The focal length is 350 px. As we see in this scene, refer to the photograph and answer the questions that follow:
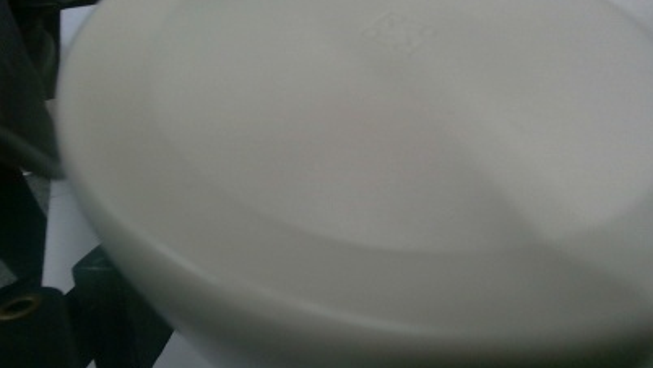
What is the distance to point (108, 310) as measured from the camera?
64 millimetres

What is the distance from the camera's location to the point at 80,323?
64mm

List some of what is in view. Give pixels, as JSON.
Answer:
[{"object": "jar", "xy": [377, 175]}]

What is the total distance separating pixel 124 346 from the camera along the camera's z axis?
2.50 inches

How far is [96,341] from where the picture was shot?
0.209 ft
